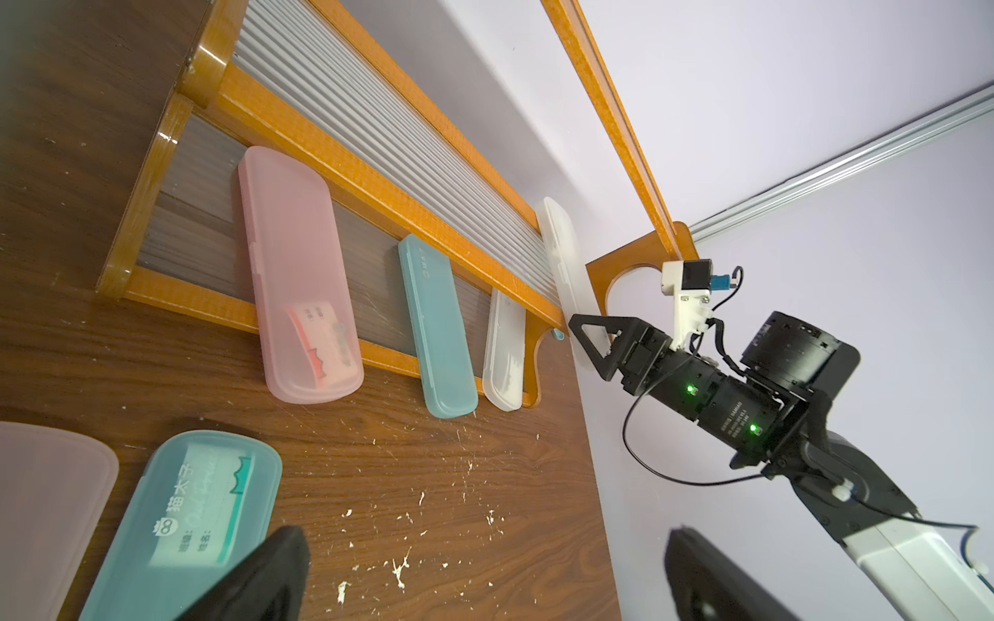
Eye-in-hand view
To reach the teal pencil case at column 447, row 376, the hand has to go left.
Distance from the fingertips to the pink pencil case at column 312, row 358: twenty-four centimetres.
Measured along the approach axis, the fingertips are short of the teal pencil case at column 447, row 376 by twenty-eight centimetres.
